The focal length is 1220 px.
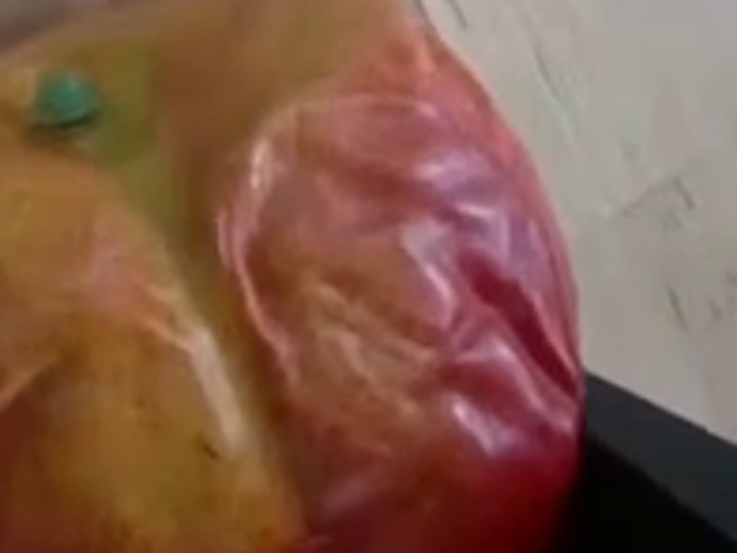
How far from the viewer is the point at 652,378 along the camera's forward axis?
0.17m

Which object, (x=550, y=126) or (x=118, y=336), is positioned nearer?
(x=118, y=336)

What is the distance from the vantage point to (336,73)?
0.08m

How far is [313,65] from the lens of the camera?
8.3cm

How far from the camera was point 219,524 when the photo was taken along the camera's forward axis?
0.08 meters

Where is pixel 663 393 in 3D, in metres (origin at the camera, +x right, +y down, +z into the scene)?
(0.036, 0.014, 0.169)

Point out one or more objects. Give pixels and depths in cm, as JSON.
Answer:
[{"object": "red apple", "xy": [182, 370], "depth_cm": 7.5}]

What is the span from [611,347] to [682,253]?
14 millimetres

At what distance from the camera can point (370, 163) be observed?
0.268ft

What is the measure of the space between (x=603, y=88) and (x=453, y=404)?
0.08 meters

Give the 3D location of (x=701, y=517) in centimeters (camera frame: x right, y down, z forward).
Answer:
(1.8, 1.4, 7.8)

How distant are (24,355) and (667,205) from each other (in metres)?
0.10

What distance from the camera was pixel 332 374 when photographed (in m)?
0.08

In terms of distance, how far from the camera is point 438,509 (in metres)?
0.08

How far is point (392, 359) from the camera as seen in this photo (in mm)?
80

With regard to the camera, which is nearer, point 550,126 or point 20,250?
point 20,250
